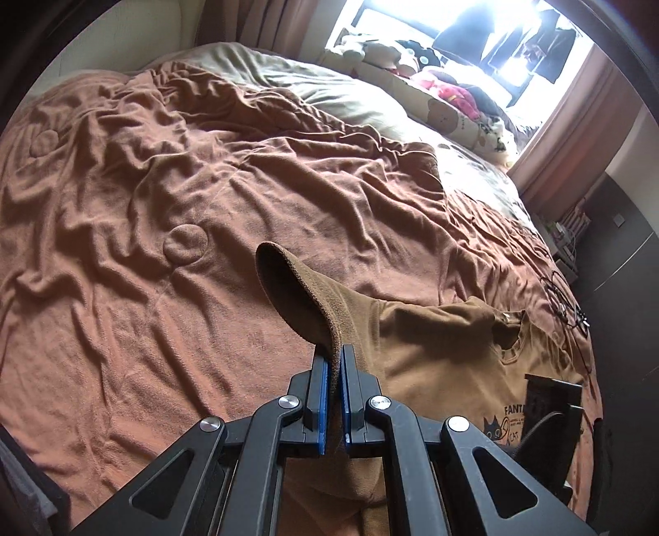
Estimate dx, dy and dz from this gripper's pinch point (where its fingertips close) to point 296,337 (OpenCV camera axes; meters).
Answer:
(-0.035, 0.018, 0.127)

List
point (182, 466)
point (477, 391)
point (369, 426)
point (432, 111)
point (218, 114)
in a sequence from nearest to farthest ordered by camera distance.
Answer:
point (182, 466) → point (369, 426) → point (477, 391) → point (218, 114) → point (432, 111)

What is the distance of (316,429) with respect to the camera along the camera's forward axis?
6.8cm

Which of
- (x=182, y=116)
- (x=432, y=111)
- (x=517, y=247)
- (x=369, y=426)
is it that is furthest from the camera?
(x=432, y=111)

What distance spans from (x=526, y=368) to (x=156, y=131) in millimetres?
772

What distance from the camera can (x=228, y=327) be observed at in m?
0.234

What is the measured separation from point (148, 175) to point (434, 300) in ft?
1.437

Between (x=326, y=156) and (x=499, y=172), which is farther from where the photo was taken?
(x=499, y=172)

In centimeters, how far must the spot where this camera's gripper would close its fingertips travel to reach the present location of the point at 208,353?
14.4

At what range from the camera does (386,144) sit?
515mm

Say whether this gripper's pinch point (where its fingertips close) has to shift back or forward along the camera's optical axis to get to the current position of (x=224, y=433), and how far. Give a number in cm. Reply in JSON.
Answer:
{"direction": "back", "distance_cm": 7.0}

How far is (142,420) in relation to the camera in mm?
150

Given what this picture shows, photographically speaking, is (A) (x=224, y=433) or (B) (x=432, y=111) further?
(B) (x=432, y=111)

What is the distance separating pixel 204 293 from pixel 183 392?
102 millimetres

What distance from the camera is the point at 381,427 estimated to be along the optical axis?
0.070m

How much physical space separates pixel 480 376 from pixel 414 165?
1.441 feet

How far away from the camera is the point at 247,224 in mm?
283

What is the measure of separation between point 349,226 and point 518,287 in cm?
39.9

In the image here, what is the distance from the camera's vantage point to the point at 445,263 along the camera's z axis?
37.2cm

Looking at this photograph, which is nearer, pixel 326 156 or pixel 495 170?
pixel 326 156

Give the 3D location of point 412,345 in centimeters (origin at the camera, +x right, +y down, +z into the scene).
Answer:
(9.9, 7.2, 28.9)

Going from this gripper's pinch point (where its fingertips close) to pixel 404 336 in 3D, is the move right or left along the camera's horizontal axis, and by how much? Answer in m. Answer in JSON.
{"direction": "right", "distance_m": 0.088}

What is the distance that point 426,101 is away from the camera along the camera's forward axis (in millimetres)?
973

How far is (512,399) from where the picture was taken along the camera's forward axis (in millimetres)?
300

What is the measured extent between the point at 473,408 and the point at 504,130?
5.383 ft

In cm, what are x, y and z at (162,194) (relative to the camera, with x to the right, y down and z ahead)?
(-21.1, -11.5, 25.0)

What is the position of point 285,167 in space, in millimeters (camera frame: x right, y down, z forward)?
(-68, -178, 346)
